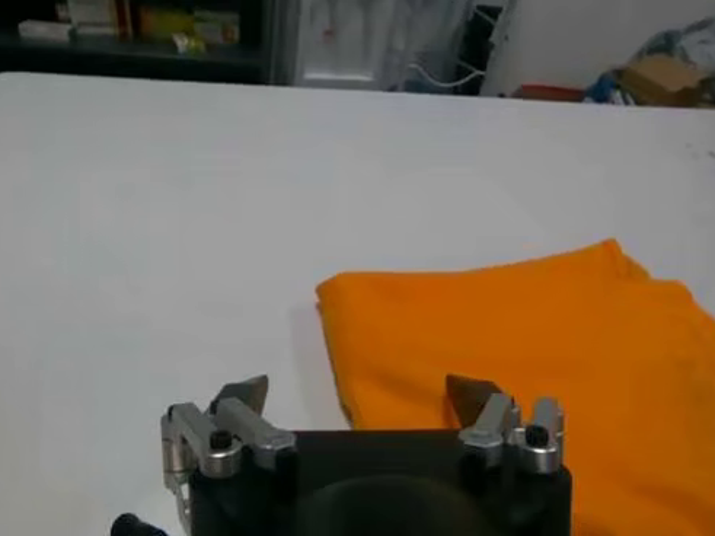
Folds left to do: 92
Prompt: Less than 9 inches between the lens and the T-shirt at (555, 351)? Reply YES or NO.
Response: NO.

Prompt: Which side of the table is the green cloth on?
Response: The cloth is on the right side, but it's orange, not green.

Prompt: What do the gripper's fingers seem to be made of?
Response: Metal

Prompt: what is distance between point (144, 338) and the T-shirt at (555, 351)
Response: Approximately 9.9 inches.

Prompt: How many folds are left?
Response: There are 92 folds left to do.

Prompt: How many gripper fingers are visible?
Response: Two

